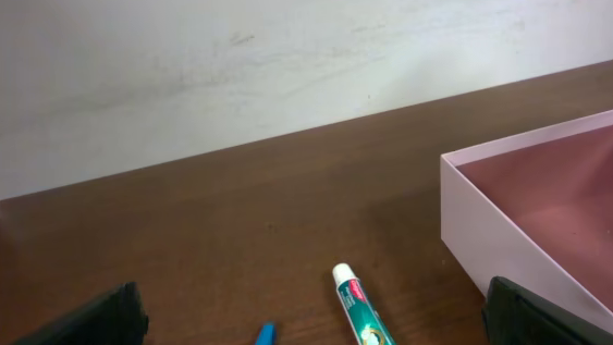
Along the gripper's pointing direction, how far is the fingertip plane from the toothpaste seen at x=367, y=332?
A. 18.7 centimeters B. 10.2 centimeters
B
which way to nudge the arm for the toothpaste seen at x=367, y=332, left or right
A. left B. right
B
